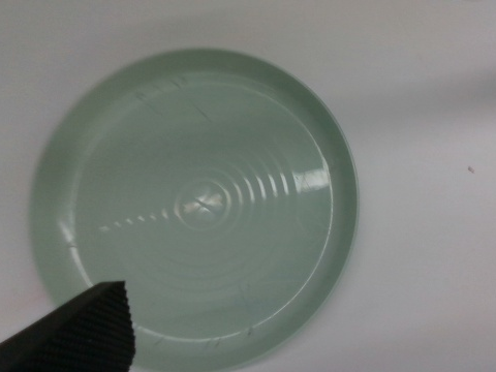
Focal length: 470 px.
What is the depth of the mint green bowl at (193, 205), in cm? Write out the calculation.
Actual span: about 18.1 cm
Opposite edges: (72, 110), (321, 303)
Span in the image = sqrt((321 - 72)^2 + (303 - 110)^2) = 315 px
Distance from the camera = focal length * actual span / span in the image = 470 * 18.1 / 315 = 27.0 cm
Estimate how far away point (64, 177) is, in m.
0.272
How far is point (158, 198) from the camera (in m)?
0.269
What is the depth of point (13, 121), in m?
0.282
